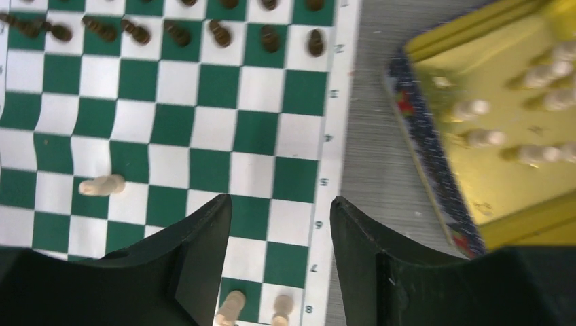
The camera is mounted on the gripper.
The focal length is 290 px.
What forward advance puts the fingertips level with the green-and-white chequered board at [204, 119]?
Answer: That'd be 4.4 inches.
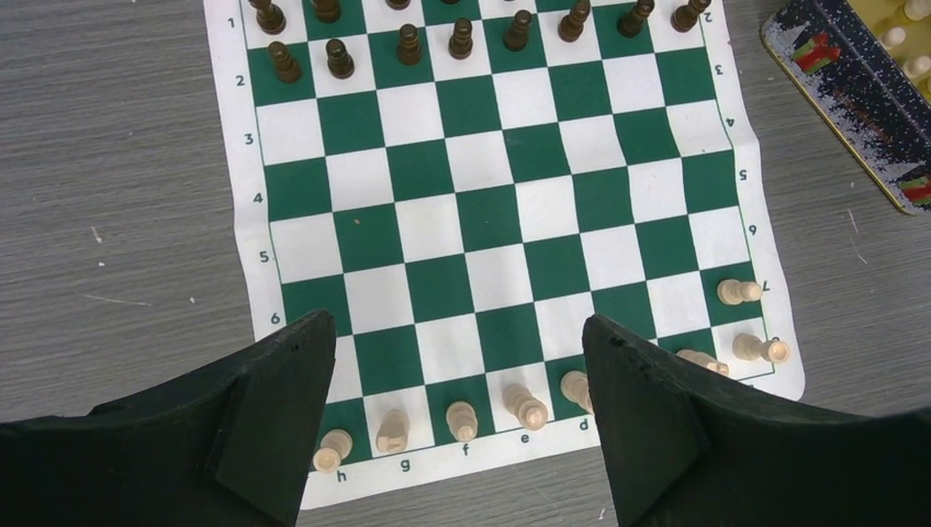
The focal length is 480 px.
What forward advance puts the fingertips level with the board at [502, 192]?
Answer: That'd be 5.6 inches.
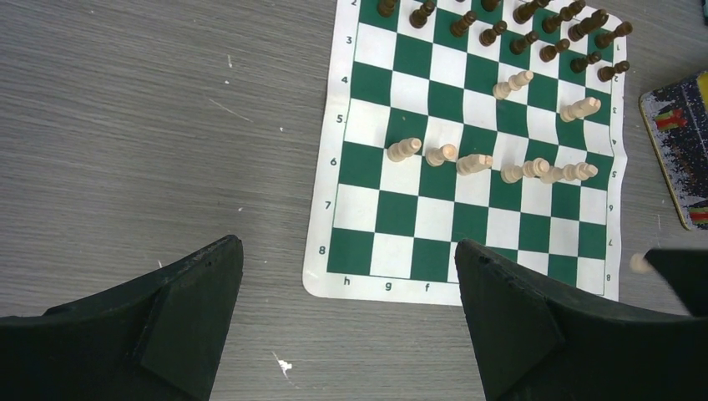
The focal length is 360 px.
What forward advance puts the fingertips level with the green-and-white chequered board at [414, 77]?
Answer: That'd be 8.6 inches.
